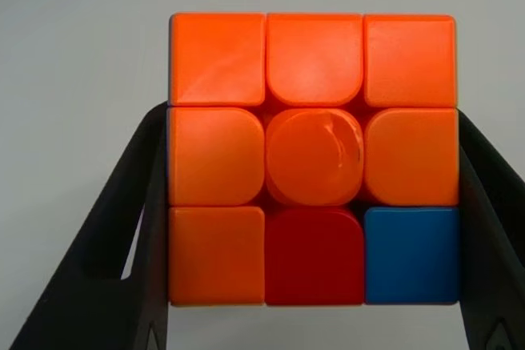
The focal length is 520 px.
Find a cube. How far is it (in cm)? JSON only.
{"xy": [410, 235], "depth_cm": 10.2}
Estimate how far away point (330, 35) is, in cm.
10.4
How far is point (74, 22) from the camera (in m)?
0.24
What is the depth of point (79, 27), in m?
0.24
